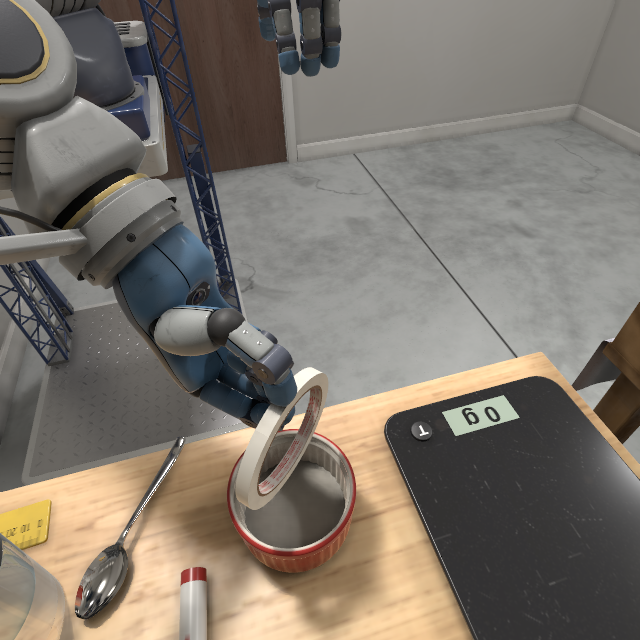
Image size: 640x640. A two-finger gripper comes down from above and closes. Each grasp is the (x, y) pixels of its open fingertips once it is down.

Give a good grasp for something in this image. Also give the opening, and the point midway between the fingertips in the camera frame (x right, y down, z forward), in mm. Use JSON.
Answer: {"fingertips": [[117, 495], [158, 554]], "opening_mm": 62, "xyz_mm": [-139, 154, 327]}

